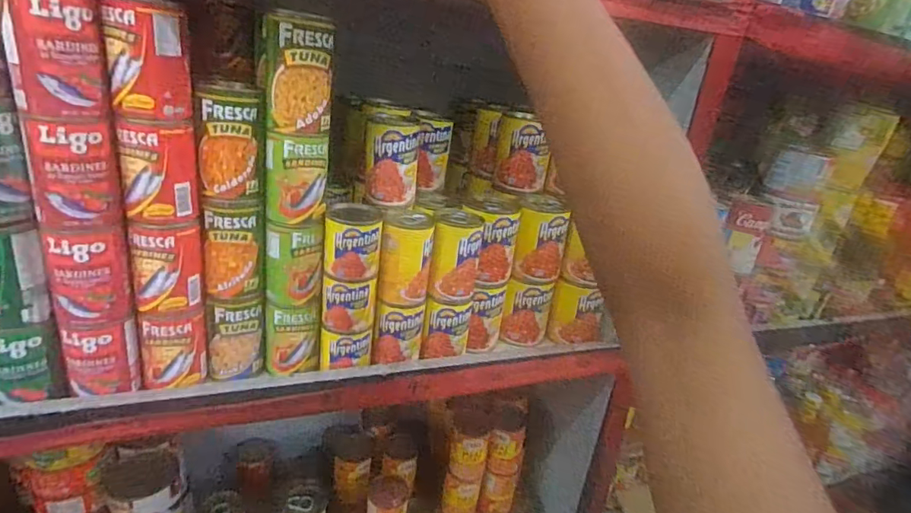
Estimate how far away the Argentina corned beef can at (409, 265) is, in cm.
50.0
